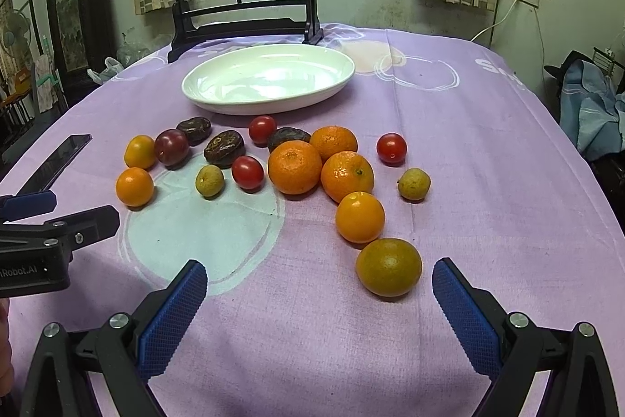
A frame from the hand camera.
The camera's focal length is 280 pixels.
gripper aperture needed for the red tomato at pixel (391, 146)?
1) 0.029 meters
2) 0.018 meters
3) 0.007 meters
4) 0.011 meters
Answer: 1
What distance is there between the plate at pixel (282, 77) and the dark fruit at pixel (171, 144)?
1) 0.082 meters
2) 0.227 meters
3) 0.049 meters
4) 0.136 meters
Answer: 2
